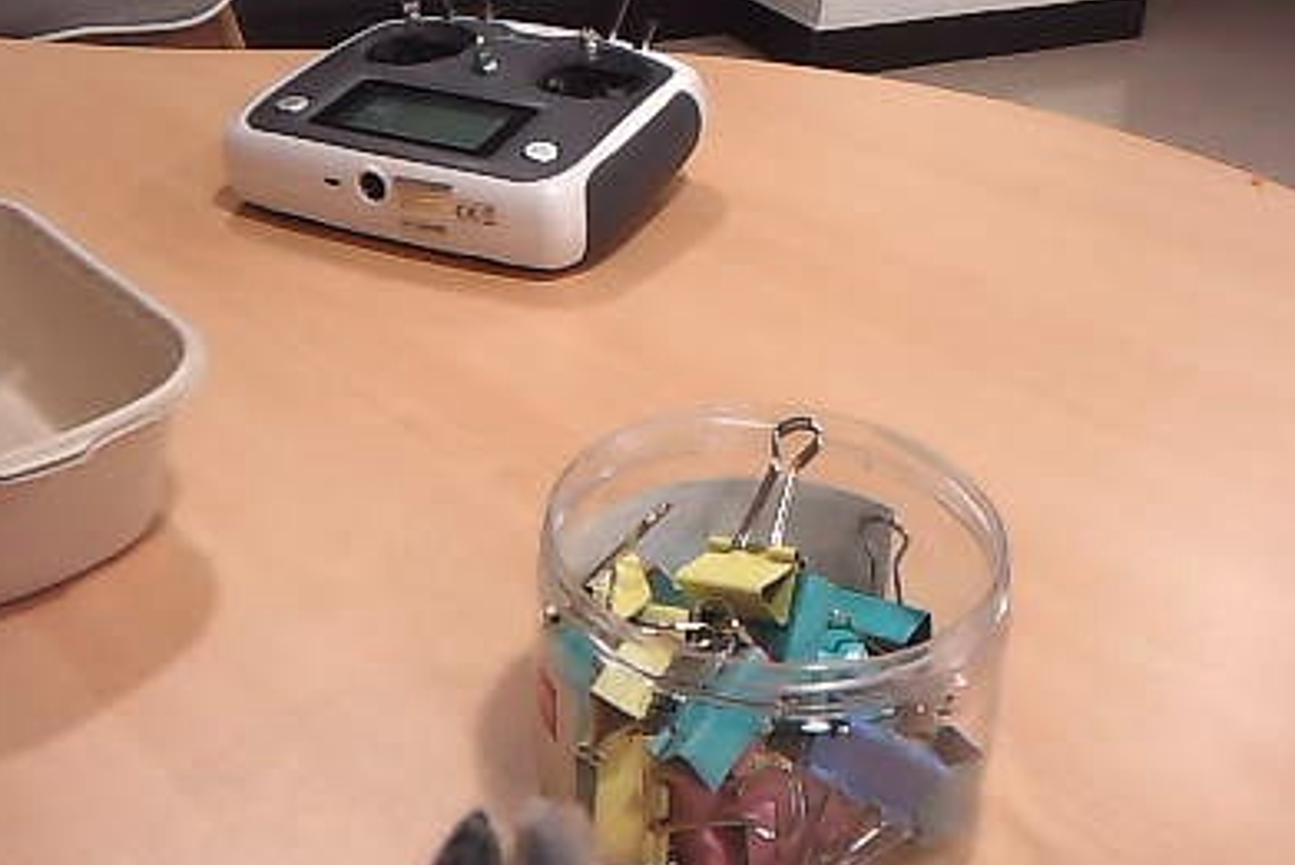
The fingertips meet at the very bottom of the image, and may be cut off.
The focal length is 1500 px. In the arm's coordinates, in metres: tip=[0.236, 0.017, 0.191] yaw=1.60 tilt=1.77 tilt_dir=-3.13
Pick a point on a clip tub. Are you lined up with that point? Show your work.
Clip tub: at (776, 677)
Where the gripper would land if lowered vertically: below the picture
Error right in the picture ≈ 0.030 m
Error up in the picture ≈ 0.157 m
Picture right, in the arm's axes = (cos(yaw), sin(yaw)) = (cos(1.60), sin(1.60)) = (-0.029, 1.000)
Picture up, in the arm's axes = (-sin(yaw), cos(yaw)) = (-1.000, -0.029)
Move = error right × picture right + error up × picture up = 0.030 × (-0.029, 1.000) + 0.157 × (-1.000, -0.029) = (-0.158, 0.025) m
New position = tip + move = (0.236, 0.017) + (-0.158, 0.025) = (0.078, 0.042) m
Distance to move = √((-0.158)² + 0.025²) = 0.160 m
Lined up (within 0.02 m)? 0.160 ≥ 0.02, so no
